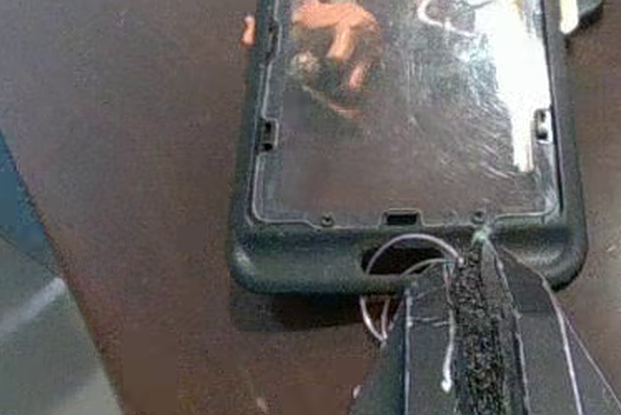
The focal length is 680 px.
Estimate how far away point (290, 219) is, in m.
0.129
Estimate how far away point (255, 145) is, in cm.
13.9
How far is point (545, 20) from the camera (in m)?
0.146
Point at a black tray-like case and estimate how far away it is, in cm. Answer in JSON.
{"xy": [295, 244], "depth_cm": 12.7}
